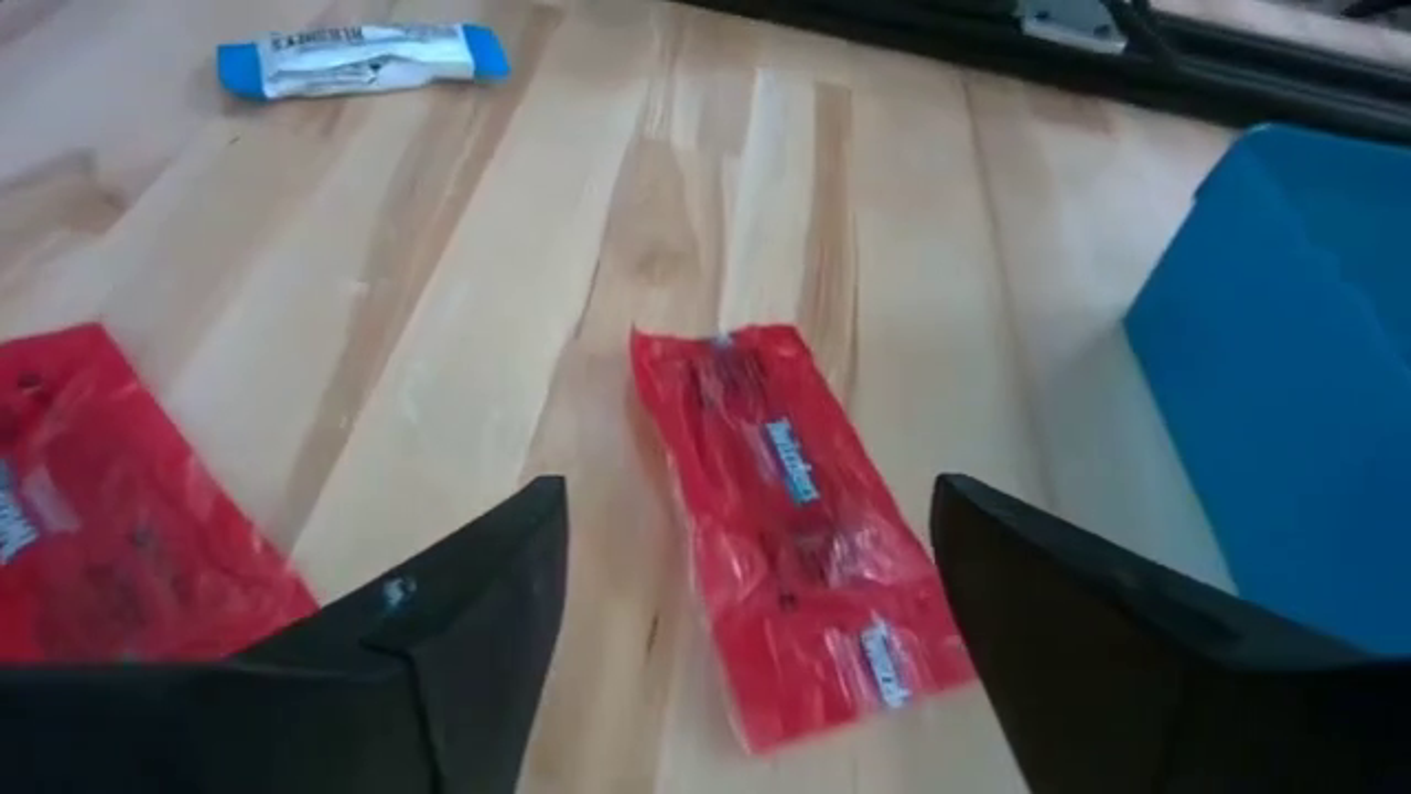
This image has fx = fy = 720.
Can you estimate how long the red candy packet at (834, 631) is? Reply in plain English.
Roughly 10.9cm.
